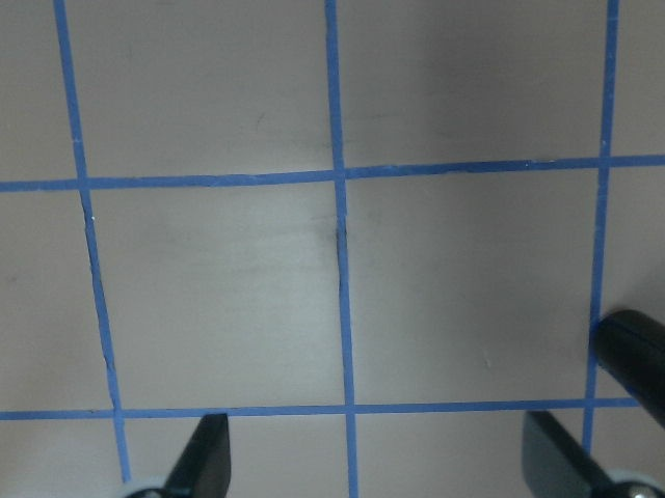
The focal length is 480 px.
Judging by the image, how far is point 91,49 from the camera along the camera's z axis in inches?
16.88

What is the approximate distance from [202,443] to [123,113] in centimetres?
39.3

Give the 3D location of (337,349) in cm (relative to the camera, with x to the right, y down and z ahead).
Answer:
(0.0, 10.1, 47.9)

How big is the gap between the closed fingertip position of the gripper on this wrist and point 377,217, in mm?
305

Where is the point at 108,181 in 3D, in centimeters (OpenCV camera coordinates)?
(-21.5, -6.3, 45.2)

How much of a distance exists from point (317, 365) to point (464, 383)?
0.149 m

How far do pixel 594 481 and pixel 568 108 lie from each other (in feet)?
1.289

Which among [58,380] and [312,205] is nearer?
[312,205]

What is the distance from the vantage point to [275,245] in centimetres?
46.0

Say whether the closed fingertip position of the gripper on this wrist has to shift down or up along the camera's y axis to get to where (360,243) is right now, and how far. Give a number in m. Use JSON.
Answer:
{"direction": "up", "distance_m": 0.063}

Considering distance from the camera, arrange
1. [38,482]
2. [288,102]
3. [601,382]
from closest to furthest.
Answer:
[288,102], [601,382], [38,482]

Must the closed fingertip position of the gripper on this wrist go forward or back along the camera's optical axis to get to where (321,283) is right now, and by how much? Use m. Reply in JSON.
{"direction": "forward", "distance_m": 0.305}

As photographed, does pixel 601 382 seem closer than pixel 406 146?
No

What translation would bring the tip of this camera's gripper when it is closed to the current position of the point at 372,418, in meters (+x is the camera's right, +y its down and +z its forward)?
(0.024, 0.116, 0.332)

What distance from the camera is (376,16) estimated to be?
0.416 metres

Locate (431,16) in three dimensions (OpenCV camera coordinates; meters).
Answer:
(0.082, -0.201, 0.415)

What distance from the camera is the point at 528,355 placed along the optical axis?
0.475 metres

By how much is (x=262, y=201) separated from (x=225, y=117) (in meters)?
0.083

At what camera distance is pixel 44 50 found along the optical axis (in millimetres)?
430

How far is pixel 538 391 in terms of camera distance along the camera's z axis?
482 millimetres

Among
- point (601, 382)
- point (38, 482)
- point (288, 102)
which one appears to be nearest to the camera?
point (288, 102)

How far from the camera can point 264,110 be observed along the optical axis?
43.5cm

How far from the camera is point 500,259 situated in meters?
0.456

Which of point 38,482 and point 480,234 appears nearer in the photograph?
point 480,234

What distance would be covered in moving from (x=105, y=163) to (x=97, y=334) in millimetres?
172

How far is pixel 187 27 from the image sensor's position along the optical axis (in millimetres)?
423

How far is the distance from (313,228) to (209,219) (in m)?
0.099
